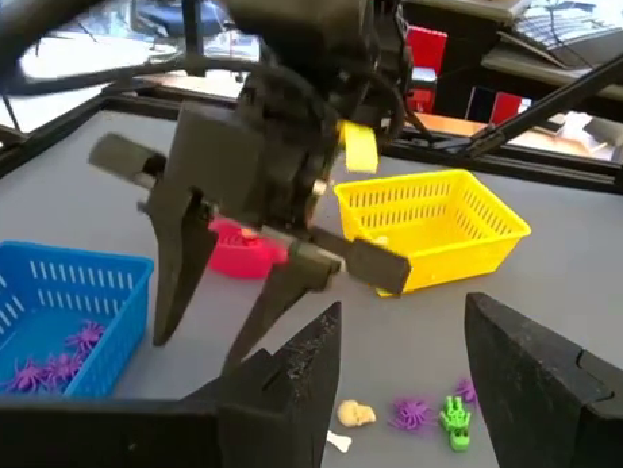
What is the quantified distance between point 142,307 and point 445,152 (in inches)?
16.41

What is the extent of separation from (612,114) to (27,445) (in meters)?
0.939

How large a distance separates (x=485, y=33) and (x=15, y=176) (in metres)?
0.762

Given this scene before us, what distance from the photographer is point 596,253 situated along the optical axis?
0.439 meters

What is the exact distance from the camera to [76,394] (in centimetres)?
24.0

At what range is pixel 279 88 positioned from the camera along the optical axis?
207 millimetres

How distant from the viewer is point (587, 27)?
844 millimetres

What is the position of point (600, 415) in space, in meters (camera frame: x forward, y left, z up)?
(0.052, -0.037, -0.023)

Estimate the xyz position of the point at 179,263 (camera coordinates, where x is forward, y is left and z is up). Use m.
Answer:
(0.244, 0.071, -0.016)

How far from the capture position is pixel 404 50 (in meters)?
0.500

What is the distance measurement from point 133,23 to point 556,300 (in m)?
3.036

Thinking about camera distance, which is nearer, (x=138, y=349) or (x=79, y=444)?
(x=79, y=444)

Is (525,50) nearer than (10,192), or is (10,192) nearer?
(10,192)

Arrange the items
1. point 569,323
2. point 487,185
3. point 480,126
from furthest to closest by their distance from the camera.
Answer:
point 480,126 > point 487,185 > point 569,323

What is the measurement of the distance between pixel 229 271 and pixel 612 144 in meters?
0.973

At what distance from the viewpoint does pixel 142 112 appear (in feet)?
2.080

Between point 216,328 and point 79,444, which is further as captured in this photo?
point 216,328

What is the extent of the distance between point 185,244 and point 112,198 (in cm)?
26.9

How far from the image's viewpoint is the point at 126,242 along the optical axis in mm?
417

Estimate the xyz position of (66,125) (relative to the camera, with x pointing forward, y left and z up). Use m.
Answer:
(0.566, 0.299, 0.134)

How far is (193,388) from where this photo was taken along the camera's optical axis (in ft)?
0.991

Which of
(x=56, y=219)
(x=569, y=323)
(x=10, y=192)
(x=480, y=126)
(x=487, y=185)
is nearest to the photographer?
(x=569, y=323)

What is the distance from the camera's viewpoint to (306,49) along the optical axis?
0.621ft
